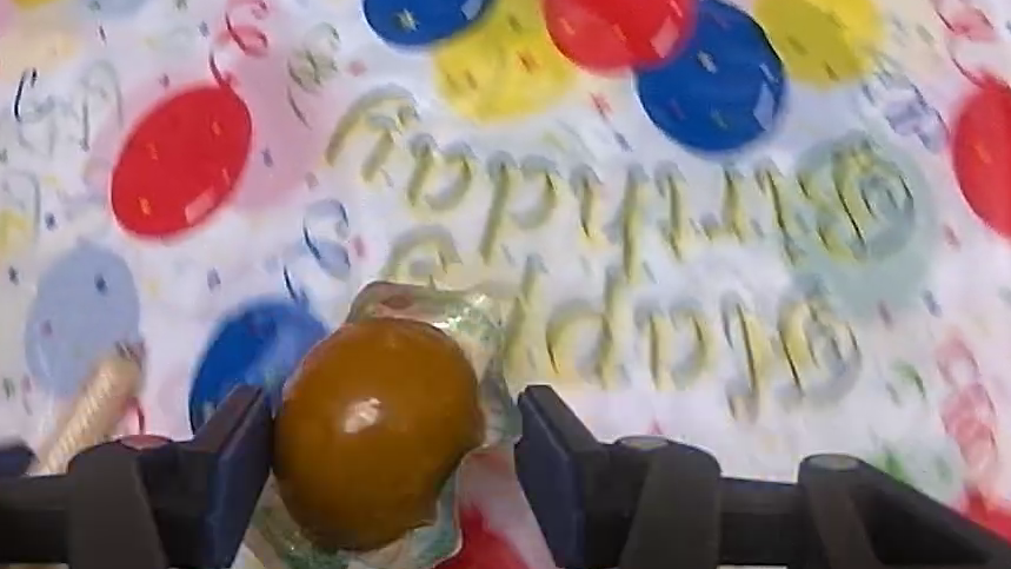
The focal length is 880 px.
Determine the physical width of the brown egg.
1.2 inches

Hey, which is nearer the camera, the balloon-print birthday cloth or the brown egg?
the brown egg

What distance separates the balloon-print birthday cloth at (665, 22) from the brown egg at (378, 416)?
6.1 inches

